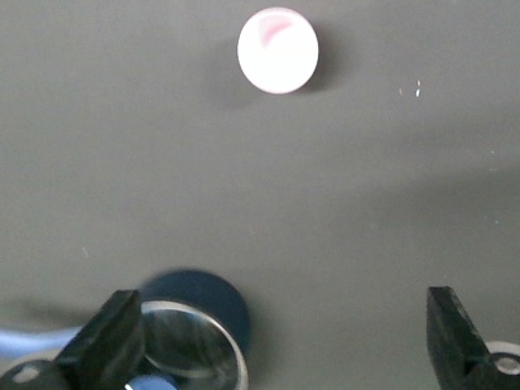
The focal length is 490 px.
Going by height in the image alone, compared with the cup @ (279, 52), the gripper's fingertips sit lower.
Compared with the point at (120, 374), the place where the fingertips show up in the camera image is higher.
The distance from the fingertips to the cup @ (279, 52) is 0.36 m.
